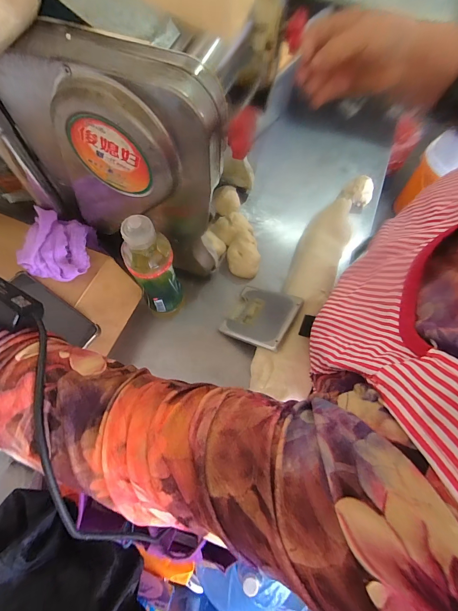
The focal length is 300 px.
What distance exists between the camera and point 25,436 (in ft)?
0.649

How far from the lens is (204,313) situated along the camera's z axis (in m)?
0.562

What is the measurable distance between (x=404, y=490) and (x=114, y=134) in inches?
14.22

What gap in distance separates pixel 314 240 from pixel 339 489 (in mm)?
537

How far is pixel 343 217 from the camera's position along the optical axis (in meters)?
0.604

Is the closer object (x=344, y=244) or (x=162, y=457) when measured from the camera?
(x=162, y=457)

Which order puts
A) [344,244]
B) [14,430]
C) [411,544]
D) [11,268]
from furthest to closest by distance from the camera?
[344,244], [11,268], [14,430], [411,544]

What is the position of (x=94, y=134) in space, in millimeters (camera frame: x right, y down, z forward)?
(-142, -180, 313)

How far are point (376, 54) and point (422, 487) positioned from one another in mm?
392

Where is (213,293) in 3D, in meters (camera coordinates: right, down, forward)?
(-0.031, -0.024, 0.580)

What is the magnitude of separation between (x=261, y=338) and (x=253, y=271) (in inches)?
6.20

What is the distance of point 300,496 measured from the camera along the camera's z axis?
0.459 ft

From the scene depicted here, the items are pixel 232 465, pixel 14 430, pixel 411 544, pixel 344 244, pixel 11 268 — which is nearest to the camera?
pixel 411 544

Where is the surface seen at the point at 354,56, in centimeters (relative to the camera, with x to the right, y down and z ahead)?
(13.2, -26.2, 31.2)

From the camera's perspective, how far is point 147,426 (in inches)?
7.38

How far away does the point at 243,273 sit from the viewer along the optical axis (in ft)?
1.903

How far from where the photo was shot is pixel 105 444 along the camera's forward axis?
7.56 inches

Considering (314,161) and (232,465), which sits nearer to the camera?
(232,465)

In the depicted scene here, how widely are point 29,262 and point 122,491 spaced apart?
1.350 feet

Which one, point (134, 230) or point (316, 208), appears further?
point (316, 208)

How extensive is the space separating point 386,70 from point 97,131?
0.312 meters

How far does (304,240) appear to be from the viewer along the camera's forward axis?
1.978 feet

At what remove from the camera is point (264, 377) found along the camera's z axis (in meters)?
0.462
